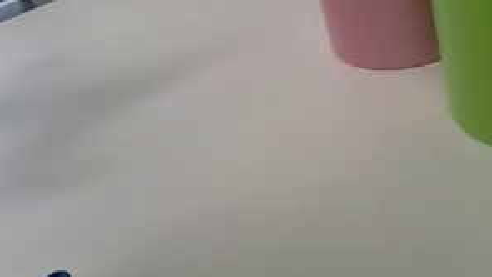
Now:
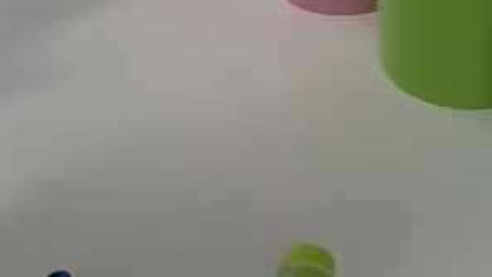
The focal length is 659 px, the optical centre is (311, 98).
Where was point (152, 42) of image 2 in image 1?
[207, 120]
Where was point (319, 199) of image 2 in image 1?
[401, 273]
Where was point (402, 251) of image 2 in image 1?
out of view
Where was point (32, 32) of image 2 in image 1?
[86, 123]
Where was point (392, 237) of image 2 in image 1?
out of view
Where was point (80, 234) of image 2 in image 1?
out of view
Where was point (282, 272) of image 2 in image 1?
out of view
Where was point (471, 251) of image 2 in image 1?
out of view
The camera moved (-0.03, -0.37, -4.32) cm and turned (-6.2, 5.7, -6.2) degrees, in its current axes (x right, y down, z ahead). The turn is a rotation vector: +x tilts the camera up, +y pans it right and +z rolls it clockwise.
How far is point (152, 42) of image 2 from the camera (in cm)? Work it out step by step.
In image 1: (207, 120)
Lens distortion: small
Without the rotation = (207, 120) rotated by (6.2, -5.7, 6.2) degrees = (140, 33)
Parallax in x = 140 - 152 = -12 px
Pixels from centre = 140 - 311 = -171 px
Depth = (focal length · move right - pixels from centre · move ahead) / parallax = (659 · (-0.03) - (-171) · (-4.32)) / (-12) = (-19.77 - 738.72) / (-12) = -758.49 / (-12) = 63.2 cm
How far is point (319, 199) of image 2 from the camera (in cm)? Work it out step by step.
In image 1: (401, 273)
Lens distortion: small
Without the rotation = (401, 273) rotated by (6.2, -5.7, 6.2) degrees = (319, 202)
Parallax in y = 202 - 199 = 3 px, too small to triangulate
Depth ≈ 45.4 cm
